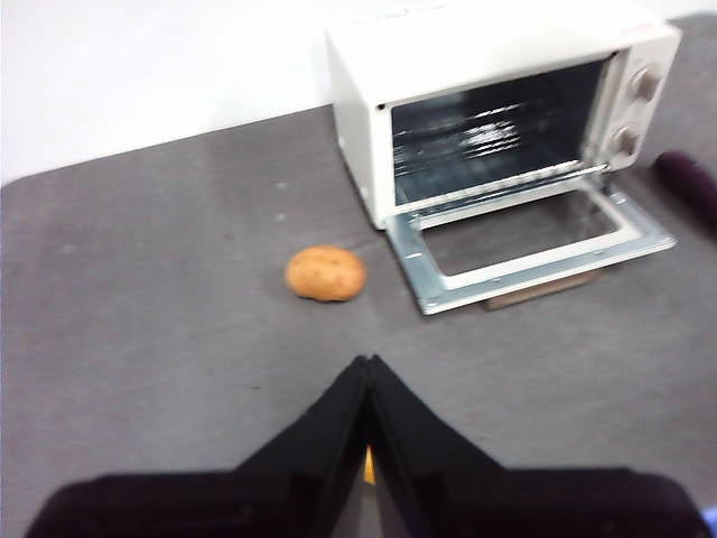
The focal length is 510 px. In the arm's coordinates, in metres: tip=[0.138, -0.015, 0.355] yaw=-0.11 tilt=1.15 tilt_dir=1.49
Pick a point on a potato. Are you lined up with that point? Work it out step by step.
Potato: at (326, 275)
Where the gripper would land if lowered vertically: below the picture
Gap right in the picture ≈ -0.066 m
Gap up in the picture ≈ 0.333 m
Picture right, in the arm's axes = (cos(yaw), sin(yaw)) = (cos(-0.11), sin(-0.11)) = (0.994, -0.110)
Picture up, in the arm's axes = (-sin(yaw), cos(yaw)) = (0.110, 0.994)
Move = gap right · picture right + gap up · picture up = -0.066 · (0.994, -0.110) + 0.333 · (0.110, 0.994) = (-0.029, 0.338) m
Goal = tip + move = (0.138, -0.015) + (-0.029, 0.338) = (0.109, 0.323) m
Length of the move = √((-0.029)² + 0.338²) = 0.339 m
Lined up (within 0.02 m)? 0.339 ≥ 0.02, so no
